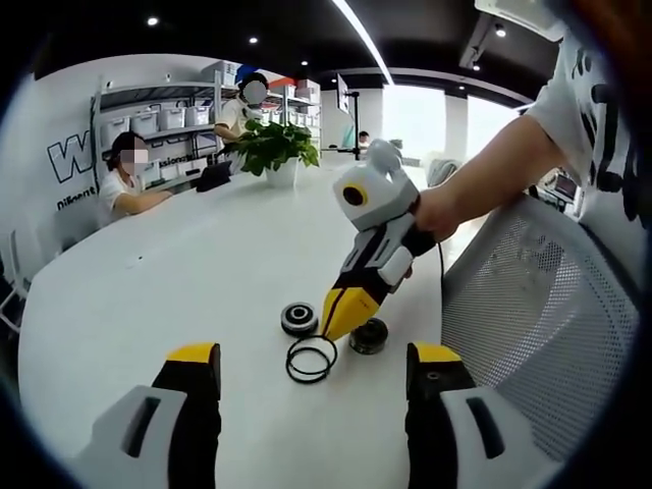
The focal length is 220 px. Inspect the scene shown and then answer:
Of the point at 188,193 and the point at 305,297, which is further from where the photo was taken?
the point at 188,193

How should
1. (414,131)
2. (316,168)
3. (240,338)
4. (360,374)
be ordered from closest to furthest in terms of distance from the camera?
(360,374)
(240,338)
(316,168)
(414,131)

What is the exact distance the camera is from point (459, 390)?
0.05m

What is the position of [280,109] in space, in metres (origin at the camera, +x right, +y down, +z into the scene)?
(-0.741, -2.470, 3.218)

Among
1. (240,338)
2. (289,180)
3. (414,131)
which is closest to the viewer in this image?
(240,338)

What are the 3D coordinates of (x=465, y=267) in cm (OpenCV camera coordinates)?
(22.8, 3.0, 28.9)

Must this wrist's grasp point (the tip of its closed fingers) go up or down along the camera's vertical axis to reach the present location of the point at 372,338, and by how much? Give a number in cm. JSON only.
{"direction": "down", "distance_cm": 3.6}

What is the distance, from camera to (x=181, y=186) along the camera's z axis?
2.02 metres

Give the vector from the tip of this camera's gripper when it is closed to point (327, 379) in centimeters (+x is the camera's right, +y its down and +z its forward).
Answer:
(0.2, 6.9, 6.7)

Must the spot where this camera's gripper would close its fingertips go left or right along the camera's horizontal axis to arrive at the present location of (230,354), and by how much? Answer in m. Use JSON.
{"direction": "left", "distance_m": 0.105}

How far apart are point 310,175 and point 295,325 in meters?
1.01

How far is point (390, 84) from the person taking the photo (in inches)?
154.80

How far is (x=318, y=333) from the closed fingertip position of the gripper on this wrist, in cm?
12.6

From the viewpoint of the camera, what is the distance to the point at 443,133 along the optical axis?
4014mm

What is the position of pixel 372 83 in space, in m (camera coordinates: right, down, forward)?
(1.251, -4.136, 4.126)

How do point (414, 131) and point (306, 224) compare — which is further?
point (414, 131)

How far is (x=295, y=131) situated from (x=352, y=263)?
0.76m

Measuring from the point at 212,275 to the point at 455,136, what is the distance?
18.423ft

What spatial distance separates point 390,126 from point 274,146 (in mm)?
4890

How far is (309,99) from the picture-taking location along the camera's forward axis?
3590mm

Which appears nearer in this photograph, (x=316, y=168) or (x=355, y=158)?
(x=316, y=168)

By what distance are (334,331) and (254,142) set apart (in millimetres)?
789

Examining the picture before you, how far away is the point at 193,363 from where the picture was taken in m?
0.07

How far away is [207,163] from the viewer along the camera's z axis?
92.91 inches

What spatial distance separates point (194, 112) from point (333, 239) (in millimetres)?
2310

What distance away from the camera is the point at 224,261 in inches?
14.61

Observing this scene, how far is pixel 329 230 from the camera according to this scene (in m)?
0.48
